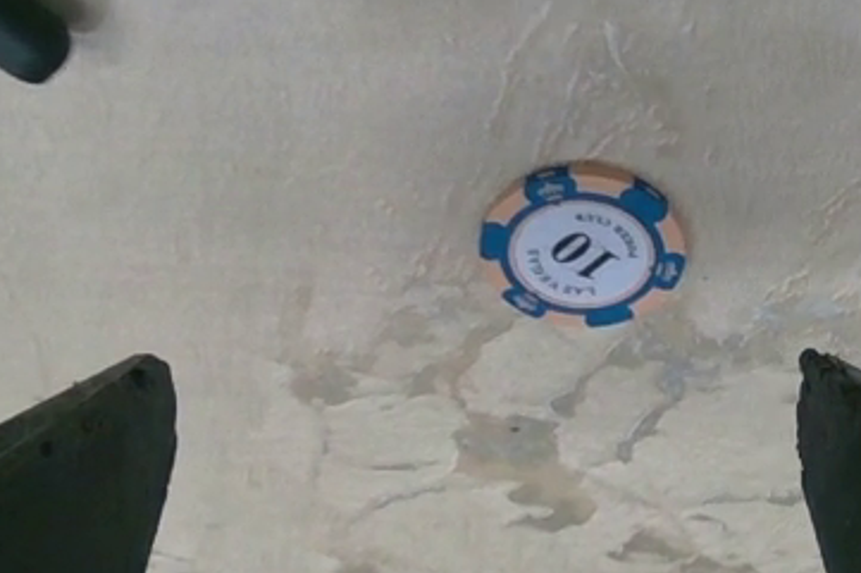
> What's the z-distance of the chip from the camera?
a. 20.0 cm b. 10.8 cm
a.
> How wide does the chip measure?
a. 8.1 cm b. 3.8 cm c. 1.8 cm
b.
